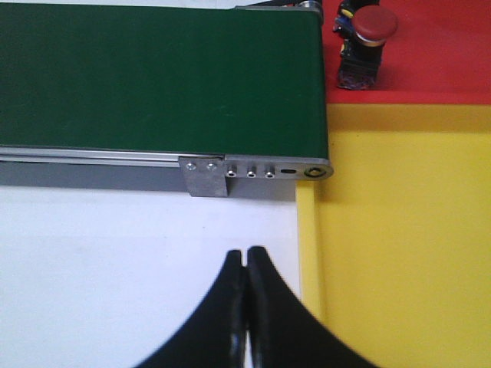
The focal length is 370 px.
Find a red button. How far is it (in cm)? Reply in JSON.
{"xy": [374, 22], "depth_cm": 32.3}
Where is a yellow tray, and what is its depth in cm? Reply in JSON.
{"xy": [396, 229], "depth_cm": 32.1}
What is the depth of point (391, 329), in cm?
28.6
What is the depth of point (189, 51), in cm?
32.4
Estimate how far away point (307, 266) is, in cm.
28.8
